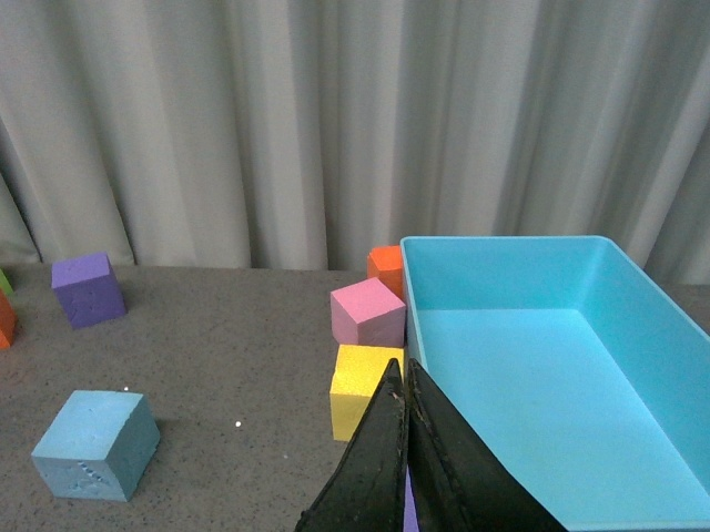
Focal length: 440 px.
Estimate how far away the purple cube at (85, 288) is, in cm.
53.7
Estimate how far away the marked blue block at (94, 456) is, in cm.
33.6
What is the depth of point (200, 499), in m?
0.350
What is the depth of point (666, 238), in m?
0.625
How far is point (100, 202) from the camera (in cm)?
59.3
